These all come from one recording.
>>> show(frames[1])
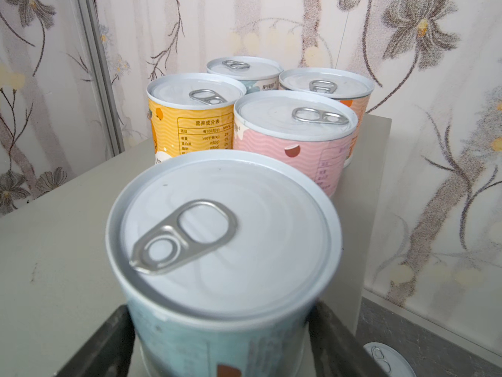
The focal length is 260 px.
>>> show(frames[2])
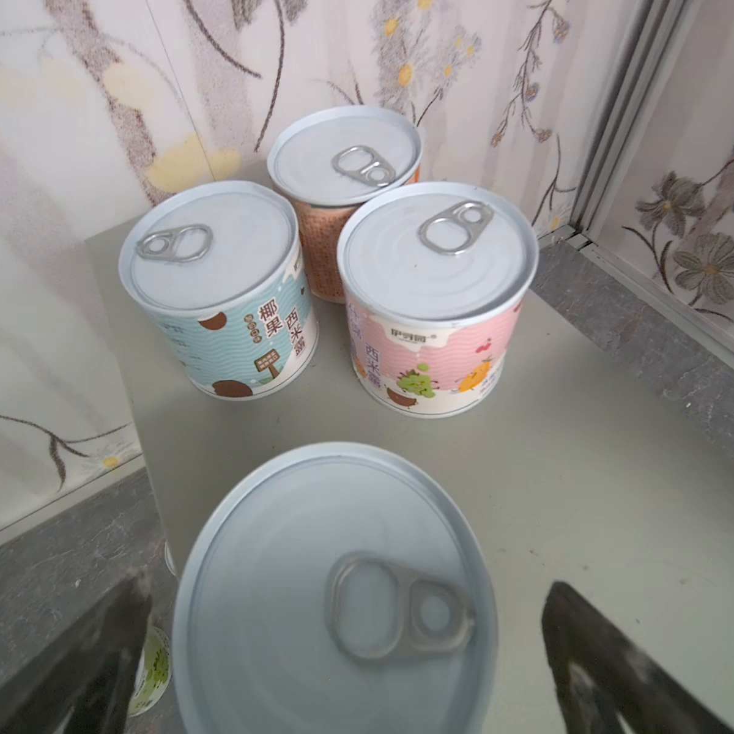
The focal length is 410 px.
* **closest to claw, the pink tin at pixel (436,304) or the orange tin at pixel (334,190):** The pink tin.
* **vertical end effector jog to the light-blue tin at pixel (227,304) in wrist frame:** 37mm up.
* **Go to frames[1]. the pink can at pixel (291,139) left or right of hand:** Right.
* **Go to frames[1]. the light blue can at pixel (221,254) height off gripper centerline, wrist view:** 34mm up.
